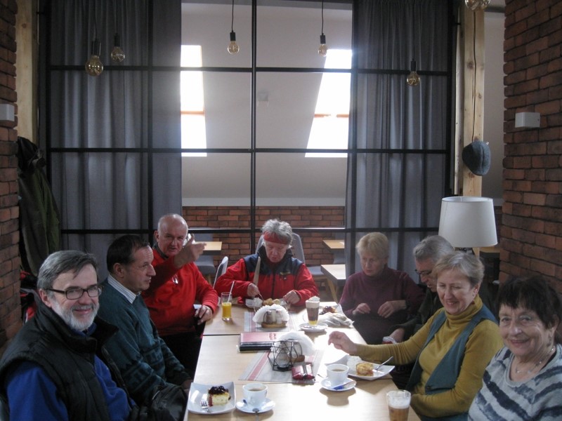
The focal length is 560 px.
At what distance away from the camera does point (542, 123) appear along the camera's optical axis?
3148mm

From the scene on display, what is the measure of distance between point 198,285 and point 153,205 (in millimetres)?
1000

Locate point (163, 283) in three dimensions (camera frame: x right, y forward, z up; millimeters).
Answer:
(-652, 3125, -403)

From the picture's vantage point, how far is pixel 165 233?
3.31 meters

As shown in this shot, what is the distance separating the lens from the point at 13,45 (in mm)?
3266

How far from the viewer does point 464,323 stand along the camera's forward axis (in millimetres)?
2170

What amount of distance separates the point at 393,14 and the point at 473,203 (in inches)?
65.8

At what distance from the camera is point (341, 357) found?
237 centimetres

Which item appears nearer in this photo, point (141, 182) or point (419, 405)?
point (419, 405)

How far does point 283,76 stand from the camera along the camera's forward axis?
17.4 feet

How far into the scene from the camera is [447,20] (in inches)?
170

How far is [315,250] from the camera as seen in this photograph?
6996 millimetres

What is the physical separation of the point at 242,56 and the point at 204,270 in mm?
2115

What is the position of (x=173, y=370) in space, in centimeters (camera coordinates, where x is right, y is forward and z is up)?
(-52, 269, -76)

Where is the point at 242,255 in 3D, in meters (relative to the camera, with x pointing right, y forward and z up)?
(-0.47, 6.86, -0.54)

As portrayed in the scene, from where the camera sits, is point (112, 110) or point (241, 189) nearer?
point (112, 110)

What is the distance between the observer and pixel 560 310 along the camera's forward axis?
5.43 feet

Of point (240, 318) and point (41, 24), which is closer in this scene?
point (240, 318)

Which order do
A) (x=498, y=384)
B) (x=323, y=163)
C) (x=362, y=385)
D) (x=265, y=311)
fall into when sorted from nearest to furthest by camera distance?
1. (x=498, y=384)
2. (x=362, y=385)
3. (x=265, y=311)
4. (x=323, y=163)

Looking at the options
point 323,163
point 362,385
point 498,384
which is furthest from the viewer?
point 323,163

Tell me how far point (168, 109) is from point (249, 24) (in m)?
1.24

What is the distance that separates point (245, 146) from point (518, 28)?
350 cm

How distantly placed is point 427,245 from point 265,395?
143cm
